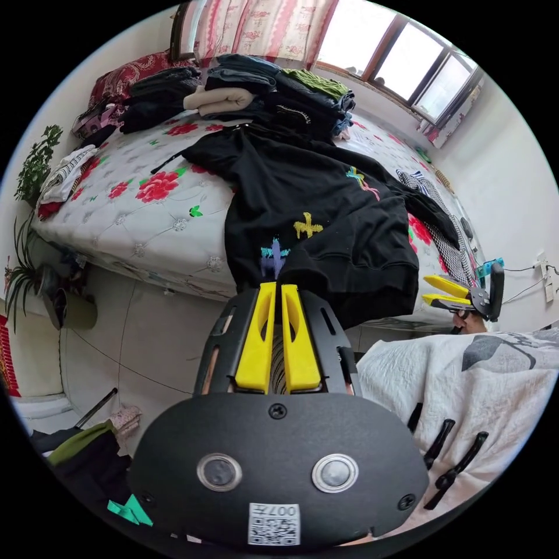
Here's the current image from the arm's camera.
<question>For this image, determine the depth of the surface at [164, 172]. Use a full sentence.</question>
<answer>The depth at the surface at [164, 172] is 411mm.</answer>
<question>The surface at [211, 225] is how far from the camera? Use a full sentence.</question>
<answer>The surface at [211, 225] lies at roughly 374mm from the camera.</answer>
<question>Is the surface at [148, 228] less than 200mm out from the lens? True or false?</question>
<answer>False.</answer>
